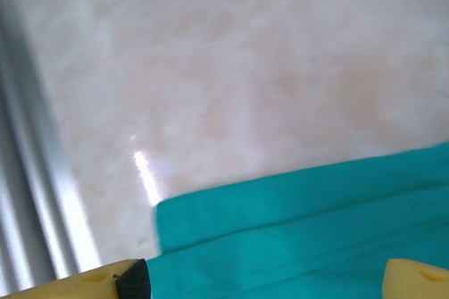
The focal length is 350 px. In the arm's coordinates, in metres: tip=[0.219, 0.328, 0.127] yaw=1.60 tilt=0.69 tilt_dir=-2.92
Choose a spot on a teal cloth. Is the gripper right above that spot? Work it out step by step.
Teal cloth: at (270, 263)
Where the gripper would land: (294, 249)
Error right in the picture ≈ -0.013 m
Error up in the picture ≈ -0.009 m
Picture right, in the arm's axes = (cos(yaw), sin(yaw)) = (cos(1.60), sin(1.60)) = (-0.029, 1.000)
Picture up, in the arm's axes = (-sin(yaw), cos(yaw)) = (-1.000, -0.029)
Move = error right · picture right + error up · picture up = -0.013 · (-0.029, 1.000) + (-0.009) · (-1.000, -0.029) = (0.009, -0.013) m
New position = tip + move = (0.219, 0.328) + (0.009, -0.013) = (0.228, 0.315) m
Length of the move = √(0.009² + (-0.013)²) = 0.016 m
Lined up (within 0.02 m)? 0.016 < 0.02, so yes
